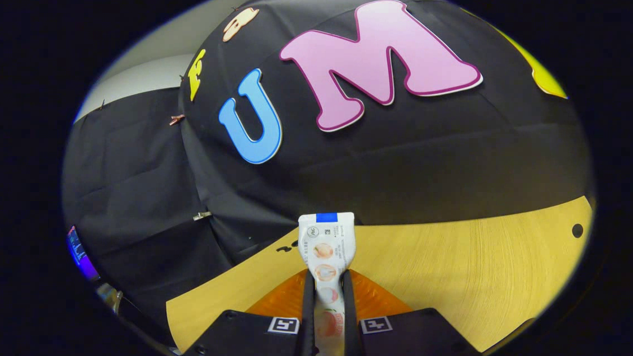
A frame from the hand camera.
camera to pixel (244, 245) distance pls 91.3 centimetres.
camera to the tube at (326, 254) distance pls 12.0 centimetres.
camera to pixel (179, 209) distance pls 84.4 centimetres.
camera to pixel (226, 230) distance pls 93.5 centimetres.
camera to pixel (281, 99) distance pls 44.6 centimetres.
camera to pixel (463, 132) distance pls 23.8 centimetres.
